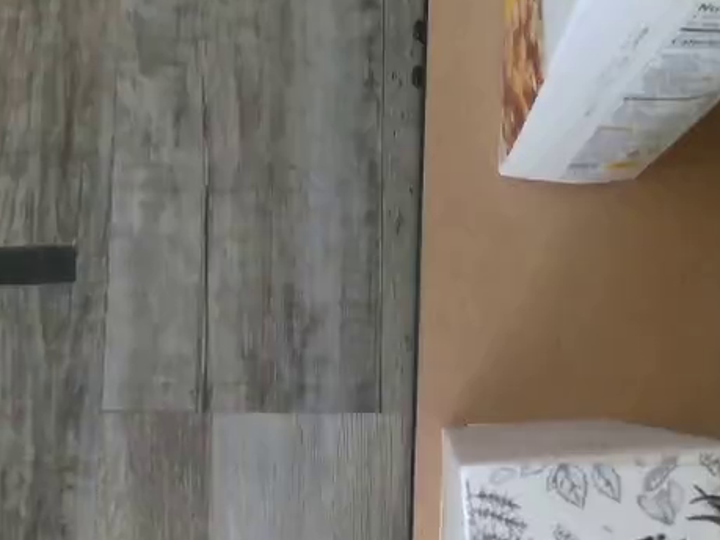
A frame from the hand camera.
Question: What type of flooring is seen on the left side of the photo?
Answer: Grey wood-look planks

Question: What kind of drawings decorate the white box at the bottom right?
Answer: Line drawings of leaves and plants

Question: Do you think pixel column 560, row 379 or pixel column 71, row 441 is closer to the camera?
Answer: pixel column 560, row 379

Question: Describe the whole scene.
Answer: Two mostly white boxes, both cut off by the edge of the photo, are on a plain tan surface on the right. The left side shows a floor of greyish wood-look planks. A short dark bar pokes in from the left edge.

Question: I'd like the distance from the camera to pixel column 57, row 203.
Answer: about 47.9 centimetres

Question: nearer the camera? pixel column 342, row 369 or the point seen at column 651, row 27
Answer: the point seen at column 651, row 27

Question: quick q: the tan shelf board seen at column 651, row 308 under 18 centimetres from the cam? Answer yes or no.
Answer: no

